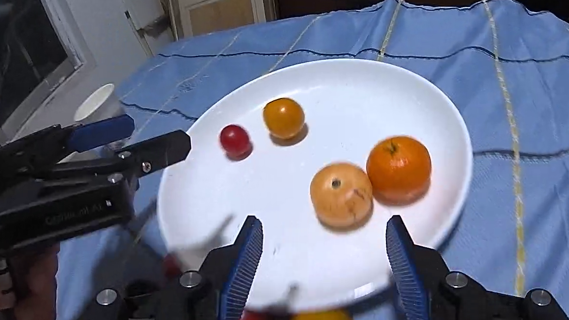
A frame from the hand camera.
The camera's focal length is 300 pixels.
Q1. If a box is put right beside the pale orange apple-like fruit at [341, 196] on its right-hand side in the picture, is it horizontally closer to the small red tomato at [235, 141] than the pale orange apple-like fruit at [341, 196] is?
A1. no

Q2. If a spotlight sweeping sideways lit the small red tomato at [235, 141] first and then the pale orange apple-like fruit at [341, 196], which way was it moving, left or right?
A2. right

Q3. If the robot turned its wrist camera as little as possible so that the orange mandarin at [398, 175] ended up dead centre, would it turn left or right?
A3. right

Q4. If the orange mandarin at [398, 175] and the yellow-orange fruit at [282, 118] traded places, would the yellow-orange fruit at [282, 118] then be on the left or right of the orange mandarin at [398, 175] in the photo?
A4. right

